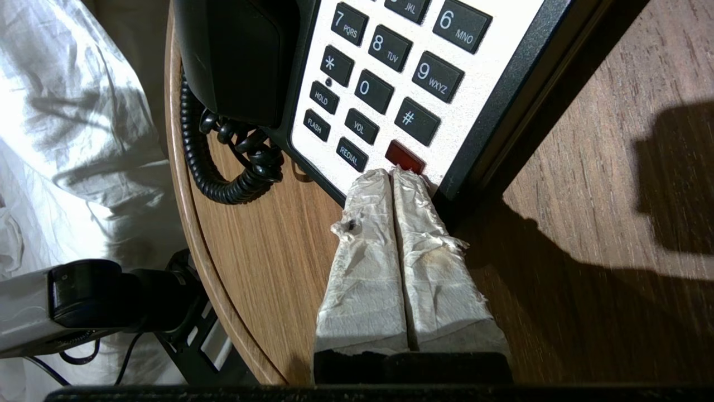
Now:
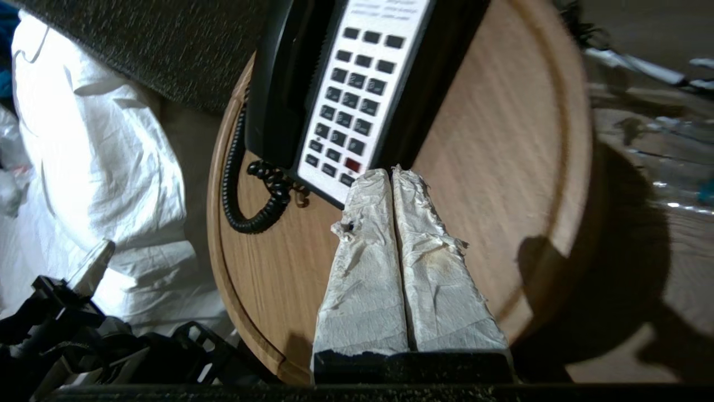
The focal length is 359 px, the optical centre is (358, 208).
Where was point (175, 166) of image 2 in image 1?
[126, 66]
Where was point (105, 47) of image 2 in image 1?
out of view
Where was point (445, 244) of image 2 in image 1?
on the gripper
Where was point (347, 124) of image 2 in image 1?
[396, 60]
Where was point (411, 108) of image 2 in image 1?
[582, 32]
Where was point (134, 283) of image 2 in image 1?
[110, 213]
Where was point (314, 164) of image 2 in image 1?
[321, 133]
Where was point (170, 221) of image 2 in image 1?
[139, 140]
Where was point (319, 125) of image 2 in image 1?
[330, 50]
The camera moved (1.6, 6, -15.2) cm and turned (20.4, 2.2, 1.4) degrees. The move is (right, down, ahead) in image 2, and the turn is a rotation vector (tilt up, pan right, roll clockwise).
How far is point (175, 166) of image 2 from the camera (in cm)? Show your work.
Match in image 1: (126, 66)
Lens distortion: small
Without the rotation = (126, 66) rotated by (-20.4, -2.2, -1.4) degrees = (121, 204)
Disparity in x = 121 - 175 = -54 px
Pixels from centre = 121 - 358 = -237 px
Depth = (focal length * move right - pixels from centre * move ahead) / disparity = (359 * 1.6 - (-237) * (-15.2)) / (-54) = (574.4 - 3602.4) / (-54) = -3028 / (-54) = 56.1 cm
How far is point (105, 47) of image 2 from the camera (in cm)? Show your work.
Match in image 1: out of view, so can't triangulate
Estimated depth ~ 45.7 cm
